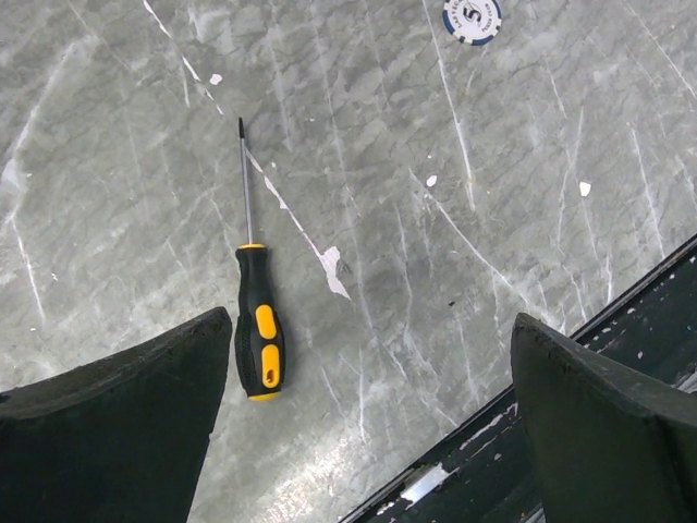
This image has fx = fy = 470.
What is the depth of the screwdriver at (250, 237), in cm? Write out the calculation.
Real size ≈ 16.0 cm
Opposite edges: (240, 118), (264, 400)
Size in the image = √((264 − 240)² + (400 − 118)²) = 283 px
Distance from the camera = focal length × real size / size in the image = 470 × 16.0 / 283 = 26.6 cm
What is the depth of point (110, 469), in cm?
8.5
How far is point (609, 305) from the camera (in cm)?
31.2
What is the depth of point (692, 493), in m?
0.060
